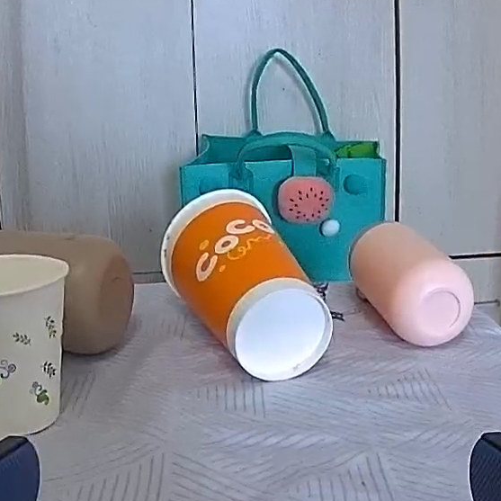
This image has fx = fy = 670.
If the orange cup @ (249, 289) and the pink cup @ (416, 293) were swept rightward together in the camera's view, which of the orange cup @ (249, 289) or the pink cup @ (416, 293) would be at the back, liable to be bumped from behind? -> the orange cup
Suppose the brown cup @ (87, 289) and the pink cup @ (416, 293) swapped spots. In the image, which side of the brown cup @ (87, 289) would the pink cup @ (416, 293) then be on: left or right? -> left
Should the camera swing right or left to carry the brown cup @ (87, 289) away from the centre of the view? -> right
